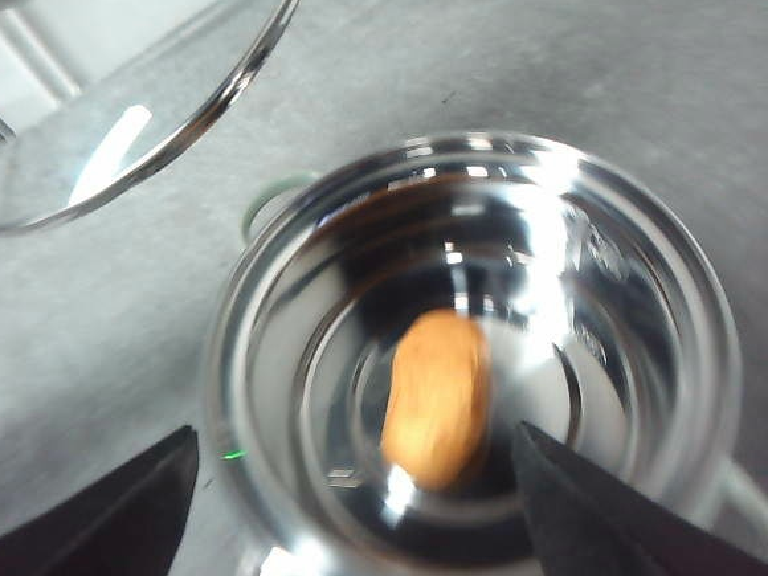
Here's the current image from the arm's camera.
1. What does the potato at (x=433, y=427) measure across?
around 0.05 metres
